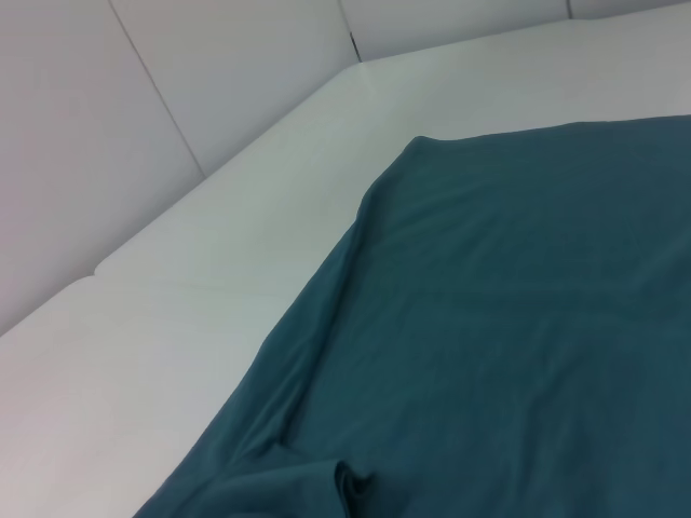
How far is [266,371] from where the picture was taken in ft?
1.51

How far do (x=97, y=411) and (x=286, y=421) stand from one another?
188 millimetres

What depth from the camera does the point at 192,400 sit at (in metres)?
0.48

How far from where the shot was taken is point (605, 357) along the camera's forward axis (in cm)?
36.2

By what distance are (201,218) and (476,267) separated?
0.42 meters

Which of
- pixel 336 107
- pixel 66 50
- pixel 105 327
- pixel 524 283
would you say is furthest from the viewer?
pixel 336 107

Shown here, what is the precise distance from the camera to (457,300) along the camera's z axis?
457 millimetres

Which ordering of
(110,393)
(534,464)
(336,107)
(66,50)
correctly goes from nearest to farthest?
1. (534,464)
2. (110,393)
3. (66,50)
4. (336,107)

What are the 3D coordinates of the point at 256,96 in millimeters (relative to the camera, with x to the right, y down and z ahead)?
(-143, -248, 988)

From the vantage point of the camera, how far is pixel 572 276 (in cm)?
43.1

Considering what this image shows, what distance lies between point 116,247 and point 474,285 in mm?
536

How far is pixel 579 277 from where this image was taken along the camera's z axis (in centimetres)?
42.7

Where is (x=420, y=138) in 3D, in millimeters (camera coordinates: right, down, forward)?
(75, -134, 716)

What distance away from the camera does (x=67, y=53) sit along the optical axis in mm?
771

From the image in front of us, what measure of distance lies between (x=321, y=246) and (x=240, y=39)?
1.590 feet

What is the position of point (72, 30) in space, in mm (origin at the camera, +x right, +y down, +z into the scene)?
(-326, -270, 773)

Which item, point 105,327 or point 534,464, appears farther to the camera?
point 105,327

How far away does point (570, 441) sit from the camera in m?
0.33

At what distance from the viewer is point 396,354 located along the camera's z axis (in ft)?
1.42

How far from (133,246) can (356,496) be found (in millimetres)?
546

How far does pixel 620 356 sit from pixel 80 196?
0.66m

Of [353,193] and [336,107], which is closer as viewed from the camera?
[353,193]
